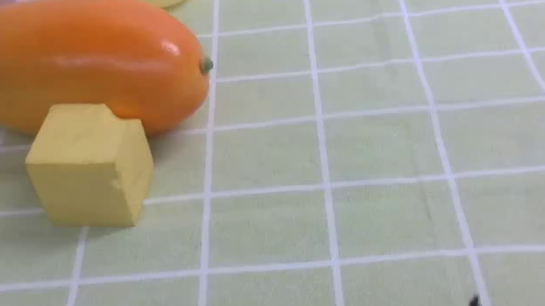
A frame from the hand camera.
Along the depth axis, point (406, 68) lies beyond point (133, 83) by 56 millimeters.
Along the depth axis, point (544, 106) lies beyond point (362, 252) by 49 millimeters.
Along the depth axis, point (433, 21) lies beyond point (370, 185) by 81 millimeters.
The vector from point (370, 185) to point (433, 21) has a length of 118 millimeters.
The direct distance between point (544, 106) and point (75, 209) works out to 196 millimeters.
